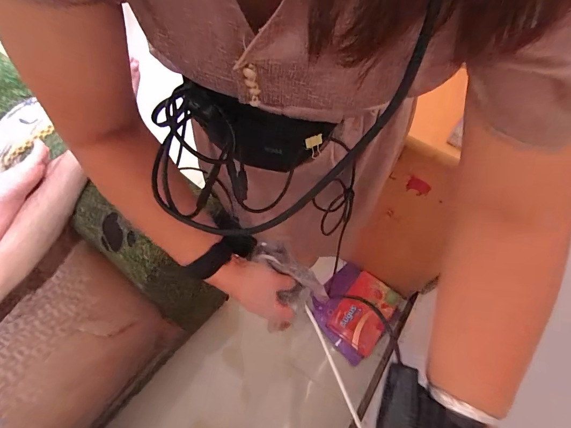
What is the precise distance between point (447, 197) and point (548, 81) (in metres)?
0.589

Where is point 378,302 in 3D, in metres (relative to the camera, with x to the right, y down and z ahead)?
(0.341, 0.325, 1.134)

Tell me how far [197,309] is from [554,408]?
2.603ft

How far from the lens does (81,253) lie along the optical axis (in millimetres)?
835

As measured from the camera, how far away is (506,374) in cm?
26.5

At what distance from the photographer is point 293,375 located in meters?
1.502

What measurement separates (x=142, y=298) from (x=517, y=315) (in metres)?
0.750

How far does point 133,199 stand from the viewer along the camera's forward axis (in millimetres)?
361

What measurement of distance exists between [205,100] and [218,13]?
162 millimetres

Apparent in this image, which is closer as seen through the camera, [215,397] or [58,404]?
[58,404]

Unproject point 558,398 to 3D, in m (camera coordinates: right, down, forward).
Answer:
(0.332, 0.224, 0.376)

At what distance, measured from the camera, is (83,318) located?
0.706 meters

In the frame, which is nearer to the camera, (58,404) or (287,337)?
(58,404)

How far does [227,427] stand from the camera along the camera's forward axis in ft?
4.182

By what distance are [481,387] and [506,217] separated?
5.97 inches

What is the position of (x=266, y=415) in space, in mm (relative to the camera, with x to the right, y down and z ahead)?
(-82, 895, 1376)

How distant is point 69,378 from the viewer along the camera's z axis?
0.642 metres

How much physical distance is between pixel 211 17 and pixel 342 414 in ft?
5.211

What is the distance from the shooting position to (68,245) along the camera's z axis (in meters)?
0.886

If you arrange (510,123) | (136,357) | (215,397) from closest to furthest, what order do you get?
(510,123) → (136,357) → (215,397)

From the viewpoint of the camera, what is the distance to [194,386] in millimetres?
1292

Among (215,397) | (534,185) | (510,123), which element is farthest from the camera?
(215,397)

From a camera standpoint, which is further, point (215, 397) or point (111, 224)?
point (215, 397)
